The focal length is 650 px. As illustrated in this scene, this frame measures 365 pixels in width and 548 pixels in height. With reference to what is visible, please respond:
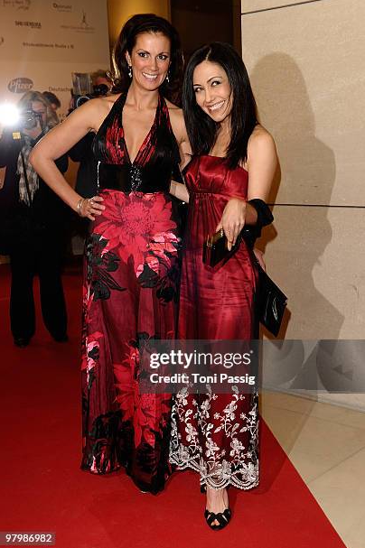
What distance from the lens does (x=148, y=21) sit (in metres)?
2.36

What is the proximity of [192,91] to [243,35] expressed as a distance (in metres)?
1.20

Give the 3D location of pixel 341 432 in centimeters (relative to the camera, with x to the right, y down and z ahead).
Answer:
(76, 76, 307)

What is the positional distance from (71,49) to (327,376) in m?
6.08

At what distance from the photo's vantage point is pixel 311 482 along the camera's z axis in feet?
8.62

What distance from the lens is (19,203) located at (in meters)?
4.37

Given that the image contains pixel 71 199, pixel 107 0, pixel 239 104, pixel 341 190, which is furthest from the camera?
pixel 107 0

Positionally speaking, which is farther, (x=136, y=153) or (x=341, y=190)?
(x=341, y=190)

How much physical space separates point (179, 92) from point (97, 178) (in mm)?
467

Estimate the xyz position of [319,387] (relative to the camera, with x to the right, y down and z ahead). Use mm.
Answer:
(724, 602, 3414)

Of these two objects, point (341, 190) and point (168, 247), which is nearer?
point (168, 247)

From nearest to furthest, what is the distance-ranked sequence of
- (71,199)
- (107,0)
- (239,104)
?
(239,104), (71,199), (107,0)

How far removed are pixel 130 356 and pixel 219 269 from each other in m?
0.54

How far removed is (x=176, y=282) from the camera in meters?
2.47

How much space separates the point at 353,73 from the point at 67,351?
8.78 ft

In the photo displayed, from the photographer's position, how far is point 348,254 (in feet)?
10.4

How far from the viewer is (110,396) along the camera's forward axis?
2.59 m

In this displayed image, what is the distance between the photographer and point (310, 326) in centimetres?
336

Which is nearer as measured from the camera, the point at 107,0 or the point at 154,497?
the point at 154,497

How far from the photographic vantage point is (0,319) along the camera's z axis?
215 inches

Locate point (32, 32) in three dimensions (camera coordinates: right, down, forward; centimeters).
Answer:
(-179, -290, 772)

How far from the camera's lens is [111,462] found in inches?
105

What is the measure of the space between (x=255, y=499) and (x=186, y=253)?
100cm
